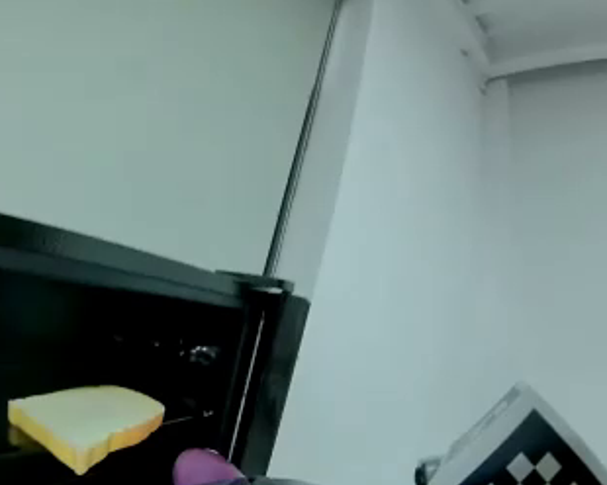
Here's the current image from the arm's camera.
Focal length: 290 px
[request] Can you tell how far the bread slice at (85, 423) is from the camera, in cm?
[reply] 16.6 centimeters
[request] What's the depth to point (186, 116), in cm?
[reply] 90.2 centimeters
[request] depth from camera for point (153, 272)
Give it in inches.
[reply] 8.9 inches
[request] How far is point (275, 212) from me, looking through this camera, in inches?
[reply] 43.1 inches
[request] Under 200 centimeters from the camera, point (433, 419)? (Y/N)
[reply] Y
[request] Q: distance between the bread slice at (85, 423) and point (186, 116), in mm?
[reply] 935 millimeters
